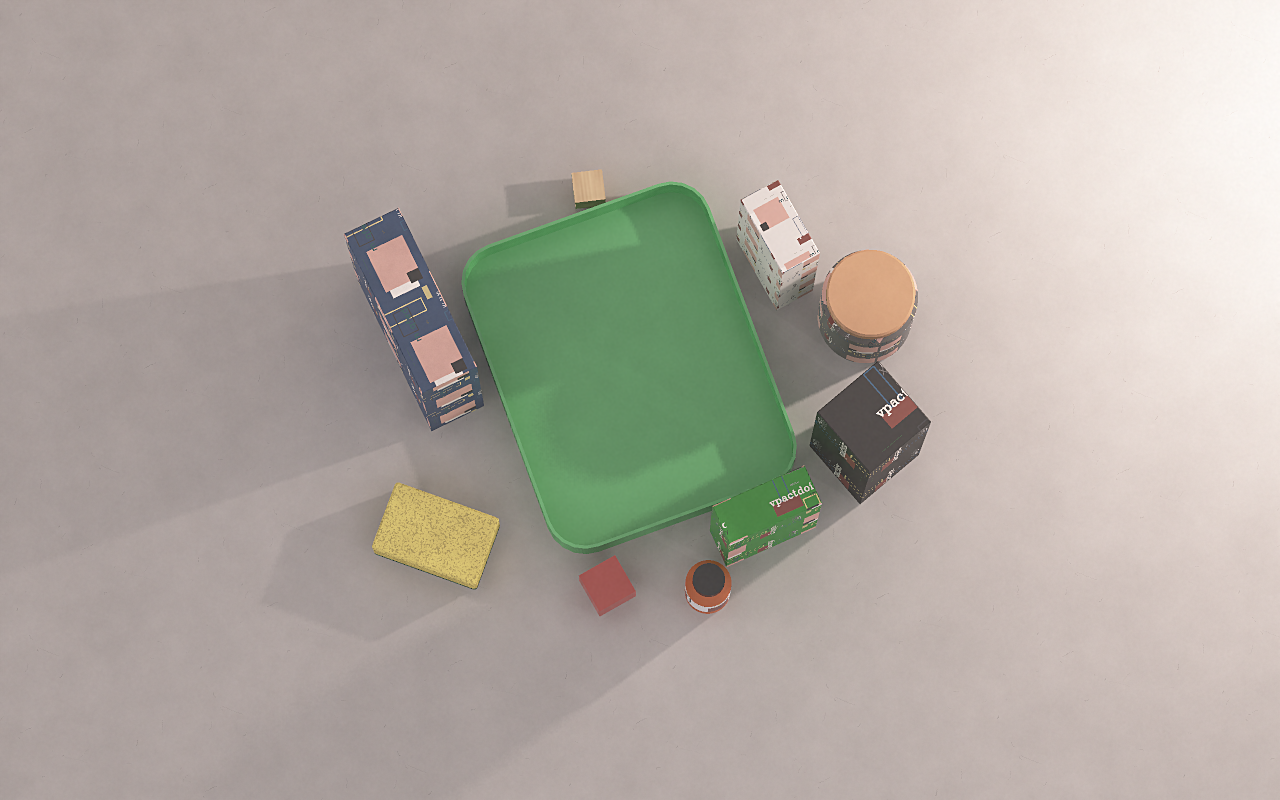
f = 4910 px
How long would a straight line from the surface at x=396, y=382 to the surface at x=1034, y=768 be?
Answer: about 0.70 m
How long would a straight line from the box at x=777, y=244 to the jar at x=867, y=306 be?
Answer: about 0.11 m
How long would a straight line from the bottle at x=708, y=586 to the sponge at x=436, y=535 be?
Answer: about 0.26 m
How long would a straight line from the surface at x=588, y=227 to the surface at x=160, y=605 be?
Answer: about 0.54 m
